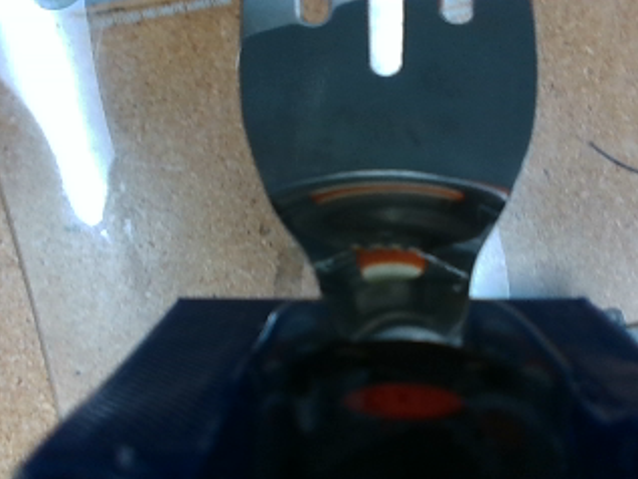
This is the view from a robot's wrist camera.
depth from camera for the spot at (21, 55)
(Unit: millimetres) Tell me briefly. Relative to the camera, the spot at (21, 55) sits at a depth of 245 millimetres.
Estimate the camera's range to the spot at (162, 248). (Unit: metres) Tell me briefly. The spot at (162, 248) sits 0.253 metres from the camera.
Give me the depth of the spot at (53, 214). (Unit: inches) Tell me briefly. The distance from the camera to the spot at (53, 214) is 9.9 inches.
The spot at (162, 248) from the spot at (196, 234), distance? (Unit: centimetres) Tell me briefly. The estimated distance from the spot at (196, 234) to the spot at (162, 248) is 1.5 centimetres.
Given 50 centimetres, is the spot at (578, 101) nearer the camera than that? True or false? True.
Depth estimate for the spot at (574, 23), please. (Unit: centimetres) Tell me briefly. Looking through the camera, the spot at (574, 23) is about 25.2 centimetres away.
